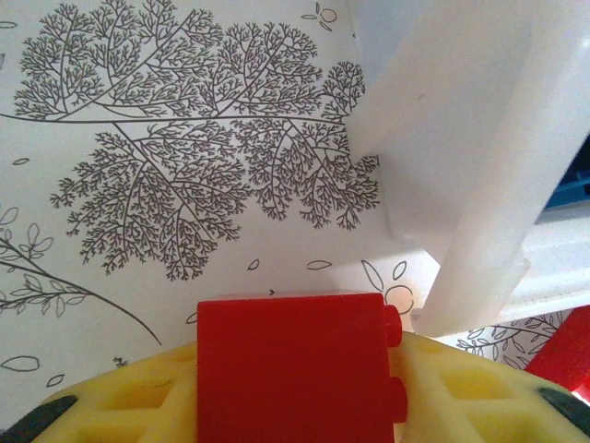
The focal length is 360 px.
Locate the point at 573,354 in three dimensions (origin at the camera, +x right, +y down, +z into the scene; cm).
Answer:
(8.2, 4.0, 10.6)

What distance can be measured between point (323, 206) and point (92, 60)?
0.082 meters

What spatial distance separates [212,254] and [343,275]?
0.040 meters

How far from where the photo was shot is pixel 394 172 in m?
0.112

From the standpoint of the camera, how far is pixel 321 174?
0.374ft

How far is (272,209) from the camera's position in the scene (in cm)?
10.9

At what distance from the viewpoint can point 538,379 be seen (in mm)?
66

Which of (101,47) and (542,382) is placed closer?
(542,382)

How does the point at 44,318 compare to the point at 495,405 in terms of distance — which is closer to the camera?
the point at 495,405

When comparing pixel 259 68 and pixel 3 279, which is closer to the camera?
pixel 3 279

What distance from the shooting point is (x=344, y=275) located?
0.110 metres

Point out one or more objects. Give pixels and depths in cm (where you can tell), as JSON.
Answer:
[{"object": "red rectangular plastic brick", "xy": [290, 360], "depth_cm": 7.4}, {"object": "white square plastic tray", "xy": [461, 166]}, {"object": "patterned tablecloth", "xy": [184, 276], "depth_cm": 10.1}]

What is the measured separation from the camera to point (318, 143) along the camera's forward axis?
11.6cm

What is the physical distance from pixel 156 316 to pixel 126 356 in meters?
0.013

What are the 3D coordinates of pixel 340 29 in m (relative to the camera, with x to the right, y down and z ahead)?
(0.015, -0.067, 0.124)

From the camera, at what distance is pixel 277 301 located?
7.6 cm

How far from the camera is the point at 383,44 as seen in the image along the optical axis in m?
0.124

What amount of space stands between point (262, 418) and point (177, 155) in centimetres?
7.5
